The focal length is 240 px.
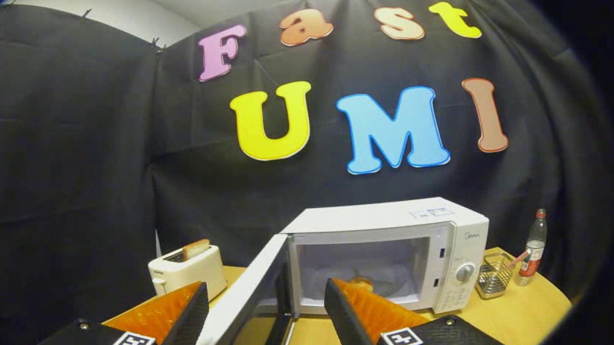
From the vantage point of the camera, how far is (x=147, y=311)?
0.08m

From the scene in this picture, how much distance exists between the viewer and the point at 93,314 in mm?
422

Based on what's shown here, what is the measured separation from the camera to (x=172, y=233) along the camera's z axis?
86.2 centimetres

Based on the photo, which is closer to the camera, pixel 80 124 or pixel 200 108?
pixel 80 124

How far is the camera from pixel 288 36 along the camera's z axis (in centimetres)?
84.3

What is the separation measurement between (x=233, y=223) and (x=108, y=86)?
0.85 metres

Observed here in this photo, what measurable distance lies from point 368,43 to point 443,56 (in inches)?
11.37

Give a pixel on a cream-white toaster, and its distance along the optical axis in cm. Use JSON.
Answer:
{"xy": [187, 270], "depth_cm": 46.0}

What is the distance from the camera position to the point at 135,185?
78.6 cm

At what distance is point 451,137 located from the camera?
2.232 ft

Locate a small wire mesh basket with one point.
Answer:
(494, 276)

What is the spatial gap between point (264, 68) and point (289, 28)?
25.5cm

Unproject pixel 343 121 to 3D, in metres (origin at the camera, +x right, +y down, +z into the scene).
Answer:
(0.126, -0.195, 0.784)

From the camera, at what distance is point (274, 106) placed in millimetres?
841

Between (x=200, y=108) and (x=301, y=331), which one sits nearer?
(x=301, y=331)

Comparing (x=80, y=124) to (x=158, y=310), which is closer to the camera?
(x=158, y=310)

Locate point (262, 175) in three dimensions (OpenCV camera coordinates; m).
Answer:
(-0.156, 0.012, 0.831)

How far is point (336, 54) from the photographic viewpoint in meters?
0.78

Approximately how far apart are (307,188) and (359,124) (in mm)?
299

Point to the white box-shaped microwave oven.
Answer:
(387, 250)
